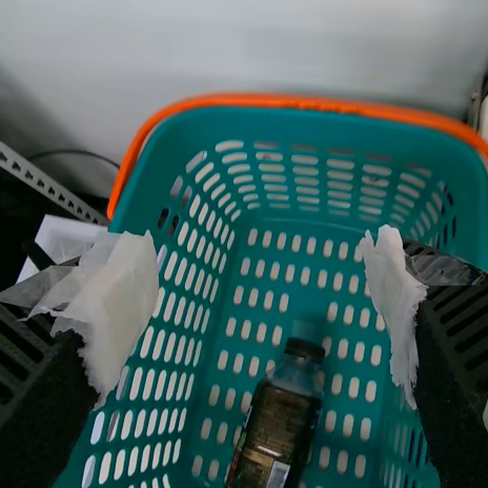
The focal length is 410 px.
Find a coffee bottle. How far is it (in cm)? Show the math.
Location: (276, 431)
Endpoints: (250, 407), (314, 429)
Size in pixels = √((314 − 250)² + (429 − 407)²) = 68 px
Actual size ≈ 6.2 cm
Depth = focal length × actual size ÷ size in pixels = 410 × 6.2 ÷ 68 = 37.4 cm
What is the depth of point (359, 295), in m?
0.465
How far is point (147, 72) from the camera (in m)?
0.534
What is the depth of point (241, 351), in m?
0.461
